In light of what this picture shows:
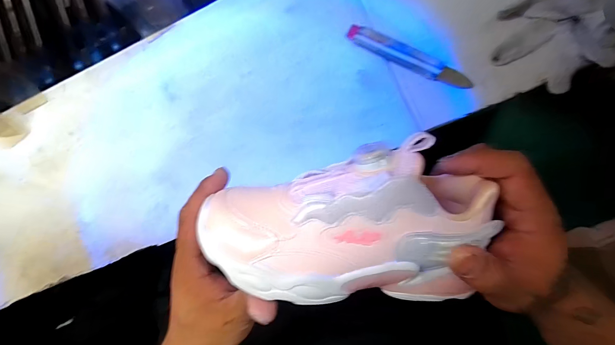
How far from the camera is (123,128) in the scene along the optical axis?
1.393 feet

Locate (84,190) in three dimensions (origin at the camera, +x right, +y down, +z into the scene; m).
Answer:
(-0.347, 0.029, 0.436)

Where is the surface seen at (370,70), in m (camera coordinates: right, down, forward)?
(0.082, -0.135, 0.369)

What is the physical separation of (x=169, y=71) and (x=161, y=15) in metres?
0.079

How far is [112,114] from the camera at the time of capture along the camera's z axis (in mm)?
424

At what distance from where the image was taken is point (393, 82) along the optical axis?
0.365 meters

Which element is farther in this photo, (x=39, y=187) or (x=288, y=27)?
(x=39, y=187)

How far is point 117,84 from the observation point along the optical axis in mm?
423

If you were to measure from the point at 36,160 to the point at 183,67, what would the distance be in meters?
0.286

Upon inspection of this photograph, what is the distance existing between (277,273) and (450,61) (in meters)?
0.330

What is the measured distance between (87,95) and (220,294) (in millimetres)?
409

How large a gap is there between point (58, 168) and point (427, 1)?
1.943ft

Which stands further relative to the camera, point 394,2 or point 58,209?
point 58,209

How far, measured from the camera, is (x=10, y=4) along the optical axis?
52.9 centimetres

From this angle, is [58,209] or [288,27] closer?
[288,27]

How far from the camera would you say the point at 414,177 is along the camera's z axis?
176mm

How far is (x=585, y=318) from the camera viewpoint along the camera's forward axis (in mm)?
209

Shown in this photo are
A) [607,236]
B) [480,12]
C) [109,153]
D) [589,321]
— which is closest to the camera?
[589,321]

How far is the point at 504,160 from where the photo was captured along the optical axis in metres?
0.184

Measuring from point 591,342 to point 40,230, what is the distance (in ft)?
2.268

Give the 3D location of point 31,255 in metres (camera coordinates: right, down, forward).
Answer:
(-0.442, 0.134, 0.450)

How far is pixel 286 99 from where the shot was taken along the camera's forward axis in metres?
0.385

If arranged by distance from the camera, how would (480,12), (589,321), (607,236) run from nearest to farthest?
(589,321) → (480,12) → (607,236)
